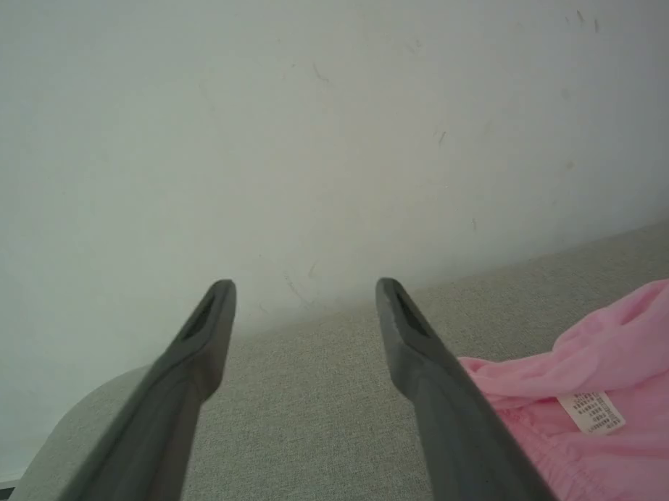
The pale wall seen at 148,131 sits 37cm from the camera.
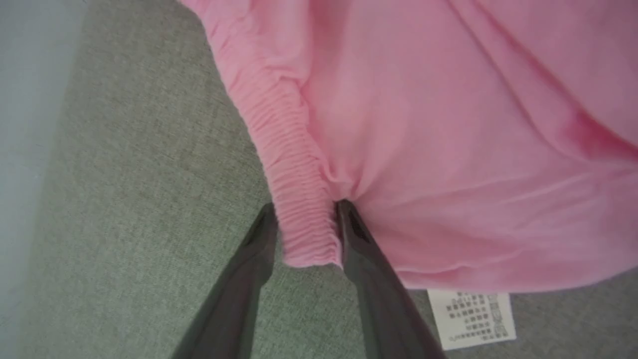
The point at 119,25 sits 12cm from the camera.
